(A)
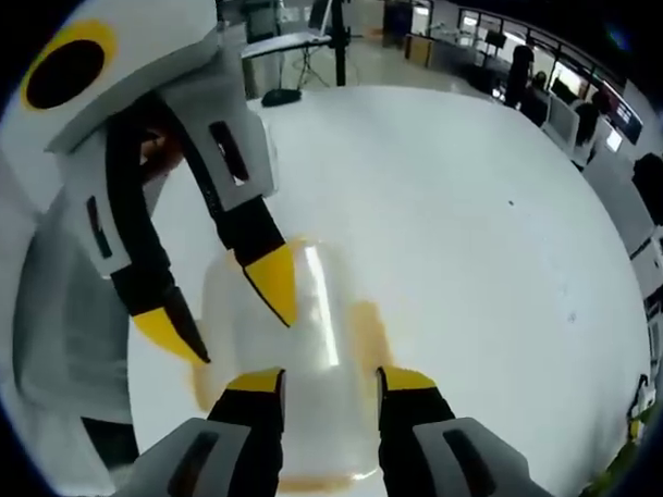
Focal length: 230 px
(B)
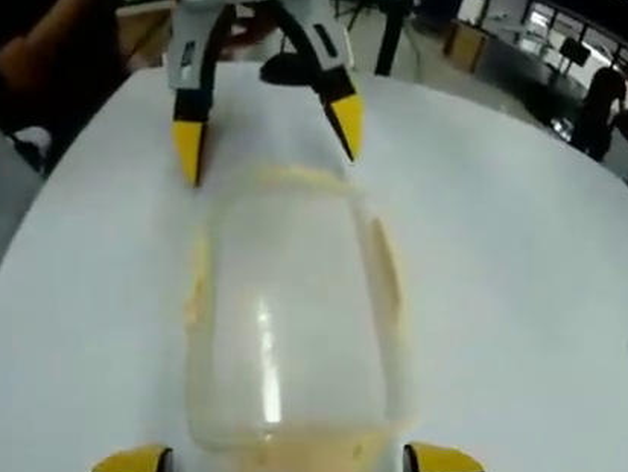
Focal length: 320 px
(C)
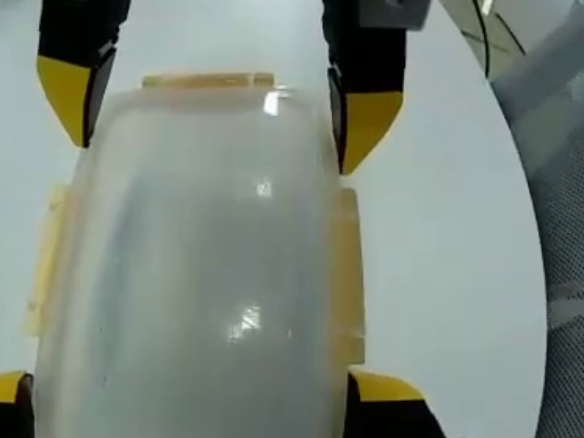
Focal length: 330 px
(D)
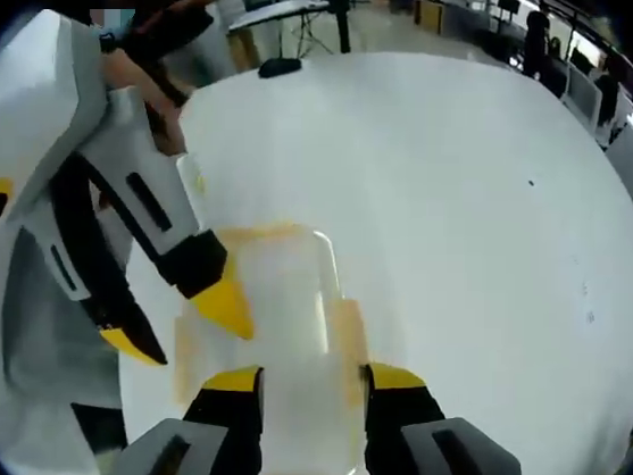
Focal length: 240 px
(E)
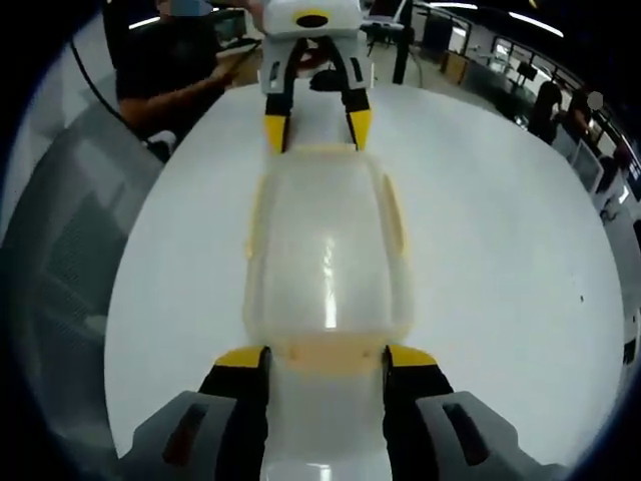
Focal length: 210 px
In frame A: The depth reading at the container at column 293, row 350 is 0.196 m.
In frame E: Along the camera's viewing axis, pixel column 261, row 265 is 0.151 m out.
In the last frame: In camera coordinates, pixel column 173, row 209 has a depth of 0.180 m.
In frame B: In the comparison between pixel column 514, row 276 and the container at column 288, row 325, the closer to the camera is the container at column 288, row 325.
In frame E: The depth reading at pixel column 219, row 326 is 0.129 m.
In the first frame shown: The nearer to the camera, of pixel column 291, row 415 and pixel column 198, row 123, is pixel column 198, row 123.
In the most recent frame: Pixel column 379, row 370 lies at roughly 0.115 m from the camera.
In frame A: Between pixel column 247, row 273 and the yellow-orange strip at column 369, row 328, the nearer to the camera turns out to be pixel column 247, row 273.
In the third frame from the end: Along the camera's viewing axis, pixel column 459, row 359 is 0.172 m out.
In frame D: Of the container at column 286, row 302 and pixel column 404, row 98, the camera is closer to the container at column 286, row 302.
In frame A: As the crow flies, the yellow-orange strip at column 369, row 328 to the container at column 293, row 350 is 0.074 m.
